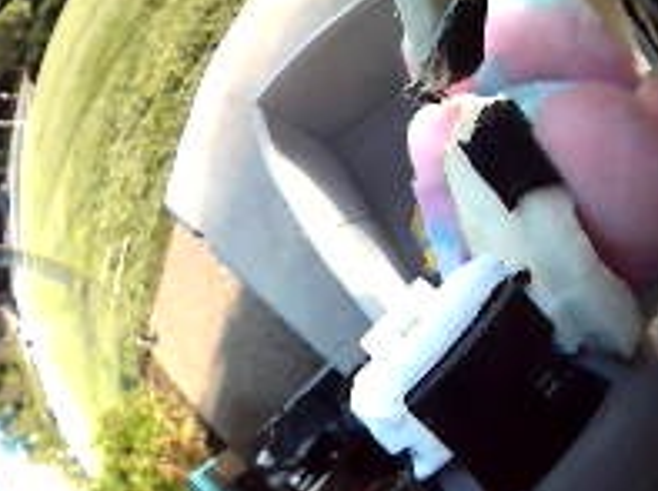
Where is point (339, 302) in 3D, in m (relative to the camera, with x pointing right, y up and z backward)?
(0.016, -0.080, -0.358)

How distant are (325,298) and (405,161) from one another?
211 mm

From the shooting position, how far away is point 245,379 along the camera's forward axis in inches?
47.15

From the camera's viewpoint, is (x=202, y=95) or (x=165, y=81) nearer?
(x=202, y=95)

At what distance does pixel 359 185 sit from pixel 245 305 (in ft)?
3.27

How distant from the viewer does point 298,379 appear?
1.07 metres

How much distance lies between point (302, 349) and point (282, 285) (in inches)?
29.63

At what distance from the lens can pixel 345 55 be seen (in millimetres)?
185

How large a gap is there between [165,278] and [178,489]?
57.58 inches

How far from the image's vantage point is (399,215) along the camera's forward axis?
0.29 meters

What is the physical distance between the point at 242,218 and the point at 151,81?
1618mm

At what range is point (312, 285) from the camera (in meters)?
0.37

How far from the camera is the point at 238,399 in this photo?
1247 mm

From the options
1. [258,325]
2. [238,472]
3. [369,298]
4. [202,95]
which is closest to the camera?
[369,298]

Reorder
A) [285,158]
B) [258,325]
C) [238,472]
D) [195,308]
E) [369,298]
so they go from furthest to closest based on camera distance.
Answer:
[195,308] → [258,325] → [238,472] → [285,158] → [369,298]

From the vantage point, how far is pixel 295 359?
105.9 cm

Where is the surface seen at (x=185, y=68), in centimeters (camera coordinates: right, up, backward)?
(-72.2, 99.7, -109.6)

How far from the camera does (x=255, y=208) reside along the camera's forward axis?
0.39 metres

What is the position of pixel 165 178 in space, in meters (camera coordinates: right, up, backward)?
(-0.892, 0.401, -1.229)

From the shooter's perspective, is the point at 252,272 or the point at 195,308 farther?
the point at 195,308

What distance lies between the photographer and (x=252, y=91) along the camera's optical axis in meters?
0.36

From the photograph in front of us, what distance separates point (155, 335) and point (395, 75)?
2.05 m

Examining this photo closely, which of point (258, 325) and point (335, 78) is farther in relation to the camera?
point (258, 325)
